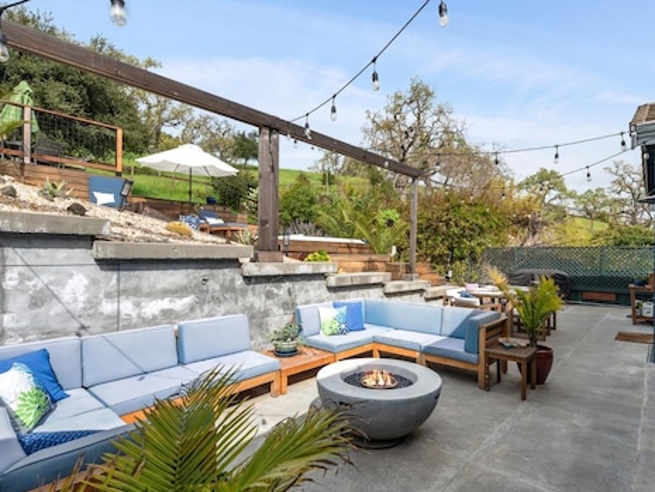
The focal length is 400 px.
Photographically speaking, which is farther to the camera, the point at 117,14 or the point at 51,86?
the point at 51,86

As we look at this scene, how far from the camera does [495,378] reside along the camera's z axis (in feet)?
15.5

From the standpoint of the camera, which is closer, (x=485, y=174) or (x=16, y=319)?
(x=16, y=319)

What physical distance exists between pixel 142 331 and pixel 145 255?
756 millimetres

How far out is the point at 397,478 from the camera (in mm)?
2669

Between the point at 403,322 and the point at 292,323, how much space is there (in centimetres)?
159

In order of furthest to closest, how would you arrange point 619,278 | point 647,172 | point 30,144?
point 619,278 → point 30,144 → point 647,172

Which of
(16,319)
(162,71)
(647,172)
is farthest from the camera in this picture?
(162,71)

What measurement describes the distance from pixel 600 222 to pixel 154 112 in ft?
76.7

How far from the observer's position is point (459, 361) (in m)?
4.58

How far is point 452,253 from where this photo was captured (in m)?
11.2

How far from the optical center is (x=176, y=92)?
434cm

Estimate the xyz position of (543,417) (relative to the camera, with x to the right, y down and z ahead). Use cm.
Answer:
(205, 163, 357)

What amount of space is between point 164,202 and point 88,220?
6607mm

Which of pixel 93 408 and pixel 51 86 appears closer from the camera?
pixel 93 408

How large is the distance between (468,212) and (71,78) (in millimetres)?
11910

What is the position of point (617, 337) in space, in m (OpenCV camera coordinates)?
(5.23, 1.65, 6.73)

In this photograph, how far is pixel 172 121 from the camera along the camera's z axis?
67.7 ft

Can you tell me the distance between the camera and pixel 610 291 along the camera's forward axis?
35.7ft

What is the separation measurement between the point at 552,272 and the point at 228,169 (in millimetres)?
9092

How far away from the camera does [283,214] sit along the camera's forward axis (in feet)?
35.8

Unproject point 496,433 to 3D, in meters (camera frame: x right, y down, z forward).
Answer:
(1.46, 1.61, 3.28)

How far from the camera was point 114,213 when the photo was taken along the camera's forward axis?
21.6 feet
